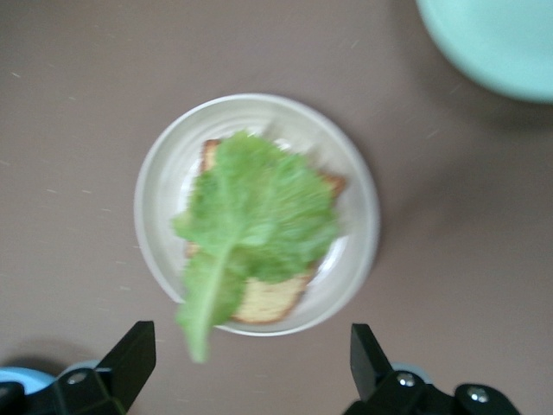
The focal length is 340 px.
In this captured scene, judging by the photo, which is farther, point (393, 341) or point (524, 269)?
point (393, 341)

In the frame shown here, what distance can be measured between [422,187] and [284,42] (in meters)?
0.156

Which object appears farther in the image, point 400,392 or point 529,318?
point 529,318

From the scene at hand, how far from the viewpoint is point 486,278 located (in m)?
0.265

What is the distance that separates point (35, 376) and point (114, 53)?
1.141 feet

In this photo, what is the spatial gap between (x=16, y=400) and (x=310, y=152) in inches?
8.53

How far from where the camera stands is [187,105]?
0.943ft

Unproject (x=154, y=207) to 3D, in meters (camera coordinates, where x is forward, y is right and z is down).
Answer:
(0.289, -0.108, -0.002)

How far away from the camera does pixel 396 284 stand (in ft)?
0.919

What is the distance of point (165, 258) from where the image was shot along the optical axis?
0.976 ft

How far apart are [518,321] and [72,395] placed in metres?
0.306

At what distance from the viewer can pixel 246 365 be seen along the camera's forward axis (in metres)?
0.325

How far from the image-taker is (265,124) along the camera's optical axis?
263 mm

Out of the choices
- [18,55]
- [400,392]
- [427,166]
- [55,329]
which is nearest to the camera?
[400,392]

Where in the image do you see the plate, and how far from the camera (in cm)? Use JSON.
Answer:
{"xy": [350, 251], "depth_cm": 26.8}

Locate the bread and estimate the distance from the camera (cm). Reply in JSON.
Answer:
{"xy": [272, 298], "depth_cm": 27.3}

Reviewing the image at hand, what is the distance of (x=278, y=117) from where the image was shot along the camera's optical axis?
255mm

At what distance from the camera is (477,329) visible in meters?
0.274

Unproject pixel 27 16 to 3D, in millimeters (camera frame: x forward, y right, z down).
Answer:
(301, -228, -174)
